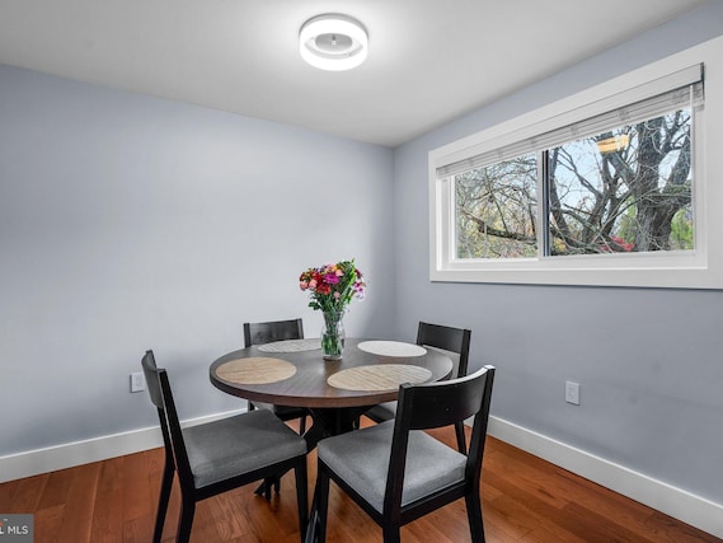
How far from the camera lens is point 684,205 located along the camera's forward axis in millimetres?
1817

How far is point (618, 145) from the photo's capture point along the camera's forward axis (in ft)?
6.71

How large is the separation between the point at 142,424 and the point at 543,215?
2.89m

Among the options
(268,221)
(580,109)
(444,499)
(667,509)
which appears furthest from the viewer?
(268,221)

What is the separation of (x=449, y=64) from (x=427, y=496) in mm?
2093

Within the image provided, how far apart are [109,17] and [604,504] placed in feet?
10.6

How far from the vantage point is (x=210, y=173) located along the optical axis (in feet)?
8.44

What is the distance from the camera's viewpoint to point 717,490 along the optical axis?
64.0 inches

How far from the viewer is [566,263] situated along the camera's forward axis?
7.41 ft

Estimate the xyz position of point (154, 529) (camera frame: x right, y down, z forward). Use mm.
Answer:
(-873, 1085, 1535)

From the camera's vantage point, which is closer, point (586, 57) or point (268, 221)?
point (586, 57)

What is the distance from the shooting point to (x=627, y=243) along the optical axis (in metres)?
2.03

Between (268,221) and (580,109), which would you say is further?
(268,221)

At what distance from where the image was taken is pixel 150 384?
1.31 meters

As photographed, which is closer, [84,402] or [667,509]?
[667,509]

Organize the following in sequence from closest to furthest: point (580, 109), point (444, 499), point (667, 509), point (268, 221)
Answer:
point (444, 499)
point (667, 509)
point (580, 109)
point (268, 221)

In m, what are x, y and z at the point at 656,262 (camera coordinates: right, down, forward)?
(1.46, -0.04, 1.88)

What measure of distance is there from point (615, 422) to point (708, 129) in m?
1.43

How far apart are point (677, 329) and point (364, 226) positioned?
2.22 metres

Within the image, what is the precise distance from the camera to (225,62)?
202 centimetres

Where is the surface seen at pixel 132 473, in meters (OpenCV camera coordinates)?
(-1.30, 1.14, 2.06)

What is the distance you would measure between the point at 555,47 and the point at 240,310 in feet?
8.17

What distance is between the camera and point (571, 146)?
7.43ft
